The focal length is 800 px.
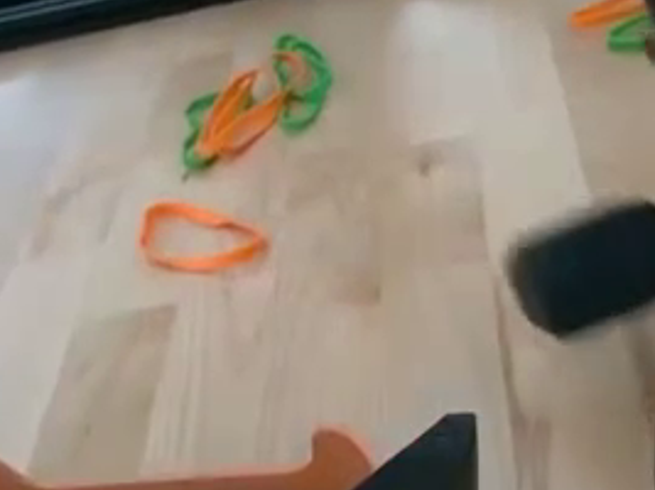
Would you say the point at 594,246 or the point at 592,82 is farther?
the point at 592,82

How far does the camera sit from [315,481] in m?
0.234

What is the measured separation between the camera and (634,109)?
0.368 meters

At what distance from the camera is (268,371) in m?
0.322

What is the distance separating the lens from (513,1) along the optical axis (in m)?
0.473

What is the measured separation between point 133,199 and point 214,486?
8.86 inches

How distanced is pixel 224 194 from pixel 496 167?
0.452ft

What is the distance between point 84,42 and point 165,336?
31.0cm

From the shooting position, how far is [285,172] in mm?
415

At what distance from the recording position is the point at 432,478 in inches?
3.13

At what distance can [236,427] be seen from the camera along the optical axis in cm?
30.6

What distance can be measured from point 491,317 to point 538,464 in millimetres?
70

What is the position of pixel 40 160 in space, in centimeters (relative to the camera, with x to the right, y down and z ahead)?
(-15.7, -4.6, 49.7)

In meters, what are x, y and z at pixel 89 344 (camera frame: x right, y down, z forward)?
(-0.100, 0.044, 0.368)

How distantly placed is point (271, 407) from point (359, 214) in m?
0.108

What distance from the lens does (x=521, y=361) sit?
0.283m

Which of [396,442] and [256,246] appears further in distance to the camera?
[256,246]

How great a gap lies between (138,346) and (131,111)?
196 millimetres

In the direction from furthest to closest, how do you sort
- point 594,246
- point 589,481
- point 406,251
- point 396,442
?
point 406,251 > point 396,442 > point 589,481 > point 594,246

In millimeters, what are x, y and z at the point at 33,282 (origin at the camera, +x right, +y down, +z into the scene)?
(-136, 20, 413)

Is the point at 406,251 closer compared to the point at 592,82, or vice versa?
the point at 406,251

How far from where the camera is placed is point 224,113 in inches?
18.06

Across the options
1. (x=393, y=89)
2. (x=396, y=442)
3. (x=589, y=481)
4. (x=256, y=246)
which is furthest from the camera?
(x=393, y=89)
